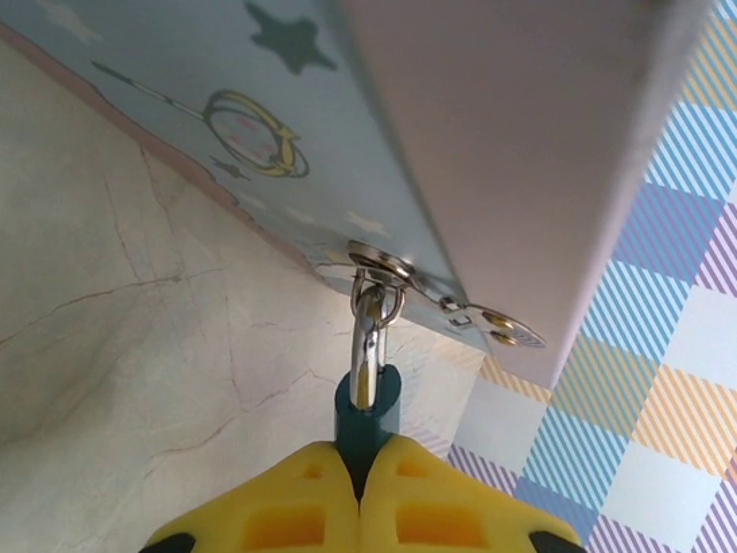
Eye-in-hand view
dist the shackle located at (368, 333) to the hasp located at (383, 266) (centimeters):
1.4
dist the spot at (228, 177) to the spot at (104, 437) (centimeters):
5.9
dist the spot at (221, 402) to the spot at (248, 273) (centimeters):
3.6
dist the spot at (606, 221) to the spot at (377, 452) (centimeters):
5.2
